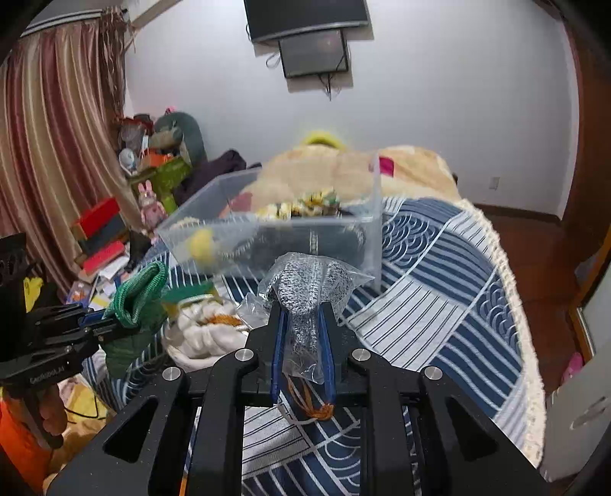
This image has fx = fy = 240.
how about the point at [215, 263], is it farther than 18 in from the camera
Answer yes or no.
no

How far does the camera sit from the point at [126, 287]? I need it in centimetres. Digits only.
12.9

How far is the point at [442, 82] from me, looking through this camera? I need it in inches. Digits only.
37.6

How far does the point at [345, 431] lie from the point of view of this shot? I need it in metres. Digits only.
0.118

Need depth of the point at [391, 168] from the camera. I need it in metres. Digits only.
0.667

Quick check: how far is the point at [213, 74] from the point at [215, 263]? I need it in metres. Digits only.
1.710

